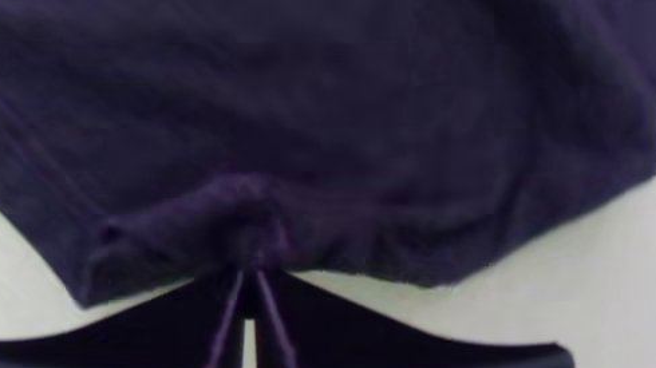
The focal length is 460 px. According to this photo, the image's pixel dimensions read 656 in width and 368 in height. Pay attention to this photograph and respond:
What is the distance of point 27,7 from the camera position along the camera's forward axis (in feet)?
0.349

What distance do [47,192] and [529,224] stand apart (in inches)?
6.48

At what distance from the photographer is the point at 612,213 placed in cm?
17.9

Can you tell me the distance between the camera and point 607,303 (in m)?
0.195

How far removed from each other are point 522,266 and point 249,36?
0.134 meters

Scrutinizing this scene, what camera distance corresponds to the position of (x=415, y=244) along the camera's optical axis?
0.149 metres

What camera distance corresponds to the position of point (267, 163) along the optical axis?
13.5cm

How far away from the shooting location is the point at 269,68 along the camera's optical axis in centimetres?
12.8

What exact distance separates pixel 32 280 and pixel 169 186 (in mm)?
62

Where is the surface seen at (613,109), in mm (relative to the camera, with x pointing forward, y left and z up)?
(153, -112, 26)

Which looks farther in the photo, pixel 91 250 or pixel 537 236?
pixel 537 236

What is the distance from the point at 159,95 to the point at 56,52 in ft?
0.113

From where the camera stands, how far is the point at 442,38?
138 millimetres

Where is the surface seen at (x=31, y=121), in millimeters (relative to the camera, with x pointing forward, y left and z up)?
(117, 88, 18)

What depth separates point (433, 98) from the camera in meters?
0.141

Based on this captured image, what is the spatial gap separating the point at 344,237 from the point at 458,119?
5.2cm

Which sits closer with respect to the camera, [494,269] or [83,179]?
[83,179]

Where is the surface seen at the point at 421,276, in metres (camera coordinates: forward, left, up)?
(0.156, -0.033, -0.032)

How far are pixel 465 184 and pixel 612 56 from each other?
7.9 cm

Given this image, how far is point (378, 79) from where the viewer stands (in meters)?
0.136
